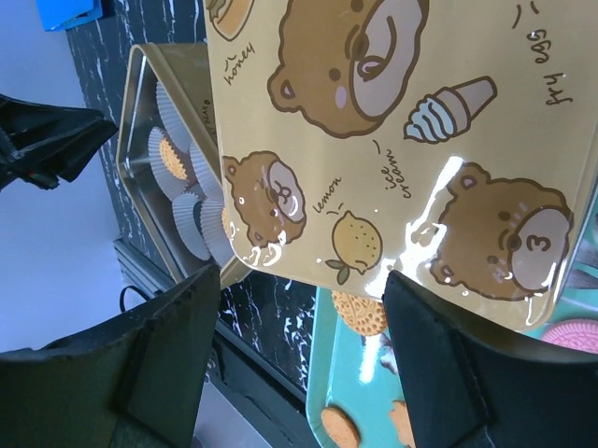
For the lid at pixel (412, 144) to stay on its side of the gripper but get farther away, must it move right or left in the camera's view?

right

When painting this scene from back to front, would the orange cookie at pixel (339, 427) be painted before the lid?

yes

To get the lid sharp after focusing on the orange cookie, would the focus have to move farther out?

no

If the lid were knocked straight sideways toward the closer of the photo's left and right edges, which edge would it head for, left or right?

right

If pixel rows were numbered from the bottom of the photo upward, which of the lid or the orange cookie would sit on a higher-numbered row?

the lid

